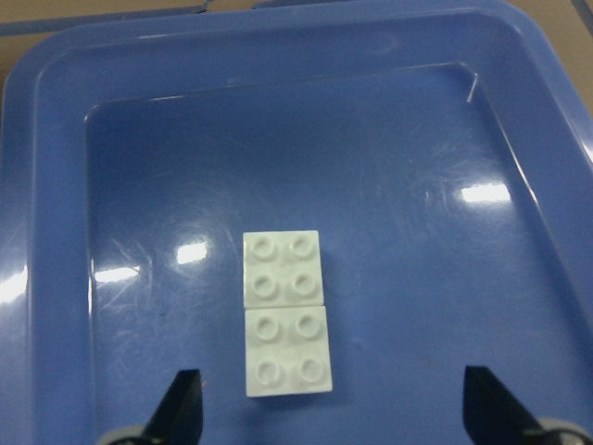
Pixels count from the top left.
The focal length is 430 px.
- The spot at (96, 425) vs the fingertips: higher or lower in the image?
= Lower
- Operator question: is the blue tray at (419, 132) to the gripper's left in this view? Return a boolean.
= False
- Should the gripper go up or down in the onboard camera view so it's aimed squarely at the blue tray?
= up
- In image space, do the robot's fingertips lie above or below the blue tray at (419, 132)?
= Below
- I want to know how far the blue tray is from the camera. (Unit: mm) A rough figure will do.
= 241
